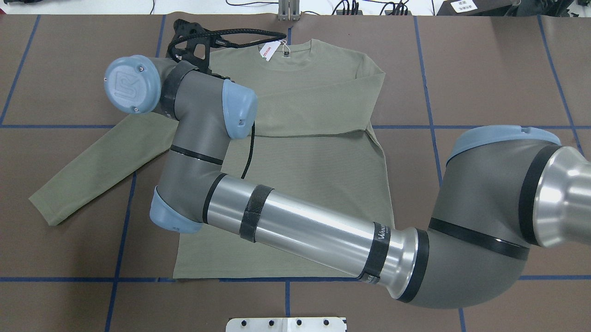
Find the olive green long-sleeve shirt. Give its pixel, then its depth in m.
(315, 133), 0.888 m
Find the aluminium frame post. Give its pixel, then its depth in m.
(289, 10), 0.990 m
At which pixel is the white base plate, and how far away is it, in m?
(290, 323), 0.704 m
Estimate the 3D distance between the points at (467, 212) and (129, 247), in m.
0.738
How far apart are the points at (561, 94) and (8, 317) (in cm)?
152.7
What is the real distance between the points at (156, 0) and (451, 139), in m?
1.135
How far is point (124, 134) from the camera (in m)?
0.885
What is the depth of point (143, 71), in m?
0.411
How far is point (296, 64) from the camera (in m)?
0.970
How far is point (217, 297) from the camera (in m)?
0.739
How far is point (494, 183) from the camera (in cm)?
36.5
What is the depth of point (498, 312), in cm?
73.7
